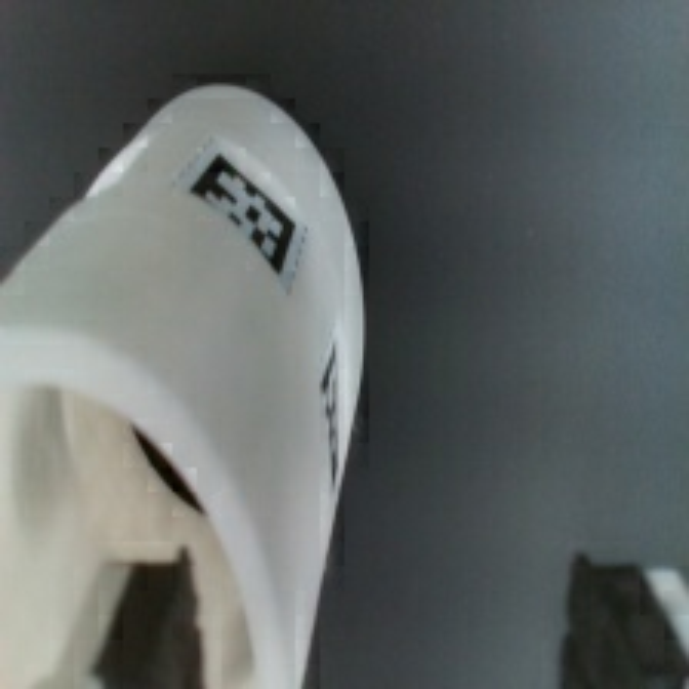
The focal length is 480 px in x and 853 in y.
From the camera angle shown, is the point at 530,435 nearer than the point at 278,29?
No

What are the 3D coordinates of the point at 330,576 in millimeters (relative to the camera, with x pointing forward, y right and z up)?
(181, -7, -50)

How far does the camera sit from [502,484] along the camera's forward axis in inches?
6.90

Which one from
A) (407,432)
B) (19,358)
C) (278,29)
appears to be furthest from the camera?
(407,432)

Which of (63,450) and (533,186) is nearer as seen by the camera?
(63,450)

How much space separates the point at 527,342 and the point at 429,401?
3.5 centimetres

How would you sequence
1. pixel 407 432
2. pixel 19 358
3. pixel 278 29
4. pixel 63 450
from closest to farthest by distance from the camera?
pixel 19 358
pixel 63 450
pixel 278 29
pixel 407 432

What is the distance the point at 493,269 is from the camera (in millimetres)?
163

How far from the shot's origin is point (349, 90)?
0.153 m

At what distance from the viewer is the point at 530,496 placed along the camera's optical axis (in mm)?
176

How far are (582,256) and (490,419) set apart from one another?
0.043 m

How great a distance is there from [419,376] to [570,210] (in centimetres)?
5.8

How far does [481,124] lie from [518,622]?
0.346 ft

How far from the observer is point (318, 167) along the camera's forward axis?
0.486 feet

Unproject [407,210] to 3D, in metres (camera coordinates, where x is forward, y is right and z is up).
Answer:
(0.160, 0.019, 0.024)

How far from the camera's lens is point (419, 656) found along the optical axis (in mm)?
187

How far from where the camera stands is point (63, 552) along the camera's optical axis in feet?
0.369

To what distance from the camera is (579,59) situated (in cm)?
15.2

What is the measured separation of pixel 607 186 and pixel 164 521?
154 mm

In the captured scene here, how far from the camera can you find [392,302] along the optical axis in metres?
0.165

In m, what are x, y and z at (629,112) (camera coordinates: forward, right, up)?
(0.155, 0.089, 0.041)

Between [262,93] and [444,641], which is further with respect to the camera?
[444,641]

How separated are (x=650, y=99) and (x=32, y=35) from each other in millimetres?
194
